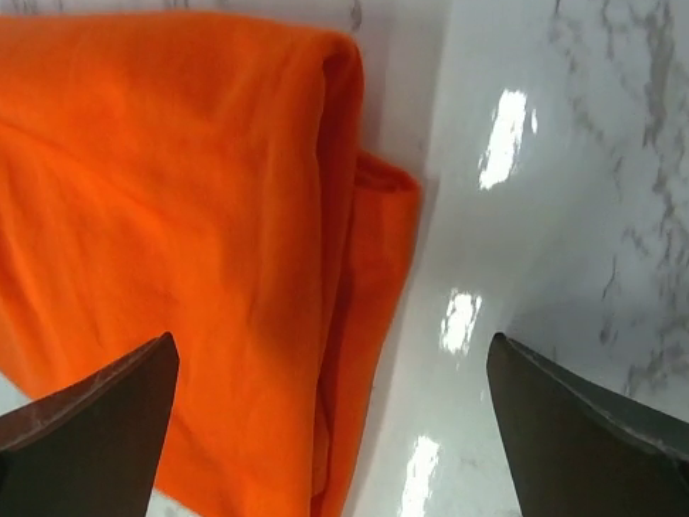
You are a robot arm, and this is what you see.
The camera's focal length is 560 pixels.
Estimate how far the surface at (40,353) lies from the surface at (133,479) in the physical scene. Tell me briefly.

roughly 17.5 centimeters

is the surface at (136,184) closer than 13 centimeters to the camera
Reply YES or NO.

NO.

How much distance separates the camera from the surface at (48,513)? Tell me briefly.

Depth: 8.3 centimeters.

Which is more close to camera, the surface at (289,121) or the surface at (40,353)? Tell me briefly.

Closer: the surface at (289,121)

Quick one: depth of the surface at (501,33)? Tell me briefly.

I'd say 13.0 centimeters.

